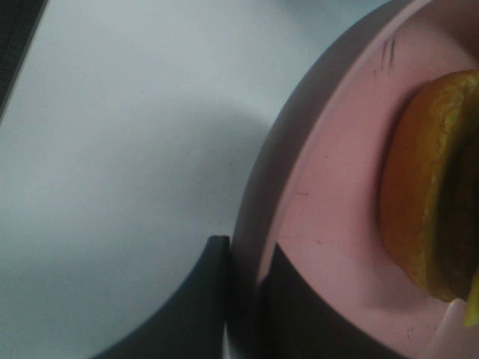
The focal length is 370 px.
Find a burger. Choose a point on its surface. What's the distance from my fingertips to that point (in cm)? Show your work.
Where the fingertips would meet: at (240, 261), depth ~ 12.0 cm
Burger: at (423, 194), depth ~ 14.9 cm
Forward = object depth - fingertip depth = 14.9 - 12.0 = 2.9 cm
Right of the fingertips ~ 7.2 cm
Down from the fingertips ~ -1.9 cm
Straight-line distance = sqrt(forward**2 + right**2 + down**2) = sqrt(2.9**2 + 7.2**2 + (-1.9)**2) = 8.0 cm
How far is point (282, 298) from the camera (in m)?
0.080
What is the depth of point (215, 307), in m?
0.077
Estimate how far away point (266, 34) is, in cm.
31.6
